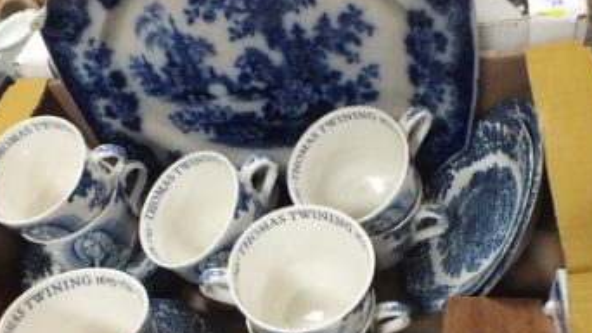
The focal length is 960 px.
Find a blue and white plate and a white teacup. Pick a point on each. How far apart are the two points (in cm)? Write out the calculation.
Blue and white plate: pixel (260, 54), depth ≈ 67.9 cm
White teacup: pixel (300, 278), depth ≈ 70.6 cm
Gap across the image ≈ 16.1 cm
Depth gap = 70.6 - 67.9 = 2.7 cm
Distance = √(gap across the image² + depth gap²) = √(16.1² + 2.7²) = 16.3 cm
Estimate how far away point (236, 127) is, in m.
0.727
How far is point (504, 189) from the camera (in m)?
0.666
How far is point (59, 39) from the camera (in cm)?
68.6
